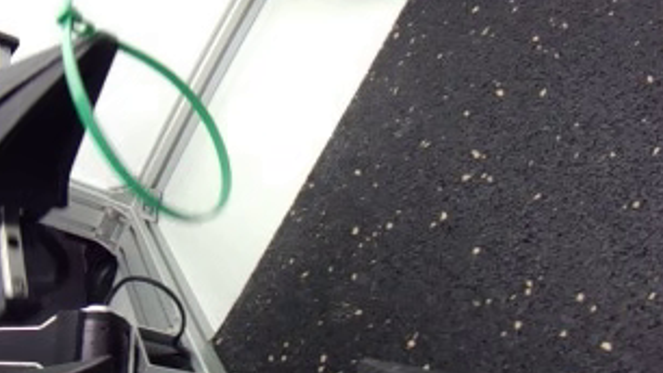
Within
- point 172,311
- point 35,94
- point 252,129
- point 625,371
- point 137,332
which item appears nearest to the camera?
point 35,94

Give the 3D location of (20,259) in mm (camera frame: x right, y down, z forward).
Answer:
(-133, 29, 181)

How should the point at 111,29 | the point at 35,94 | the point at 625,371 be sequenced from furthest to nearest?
the point at 111,29, the point at 625,371, the point at 35,94

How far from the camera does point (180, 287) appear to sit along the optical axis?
23.04 inches

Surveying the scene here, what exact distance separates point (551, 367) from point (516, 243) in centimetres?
8.0

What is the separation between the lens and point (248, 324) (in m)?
0.46

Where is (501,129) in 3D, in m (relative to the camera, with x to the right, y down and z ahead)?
(0.121, -0.042, 0.334)

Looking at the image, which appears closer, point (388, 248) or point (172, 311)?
point (388, 248)

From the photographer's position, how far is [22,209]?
191 millimetres

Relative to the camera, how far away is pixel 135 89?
28.68 inches

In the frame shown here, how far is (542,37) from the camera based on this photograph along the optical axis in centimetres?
33.1

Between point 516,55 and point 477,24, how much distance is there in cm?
5.4

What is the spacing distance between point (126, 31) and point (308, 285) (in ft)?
1.68

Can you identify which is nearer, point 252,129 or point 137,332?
point 137,332

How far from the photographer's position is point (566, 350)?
0.24 m

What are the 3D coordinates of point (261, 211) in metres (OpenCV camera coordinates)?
(-0.077, 0.027, 0.536)

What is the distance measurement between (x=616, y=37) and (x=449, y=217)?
0.580 feet

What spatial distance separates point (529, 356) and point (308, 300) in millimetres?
205

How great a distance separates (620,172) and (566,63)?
0.09 m

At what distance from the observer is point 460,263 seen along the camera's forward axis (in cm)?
32.1

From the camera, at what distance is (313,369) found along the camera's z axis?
0.38 m

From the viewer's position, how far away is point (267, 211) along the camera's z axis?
0.53m

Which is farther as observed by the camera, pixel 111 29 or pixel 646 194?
pixel 111 29
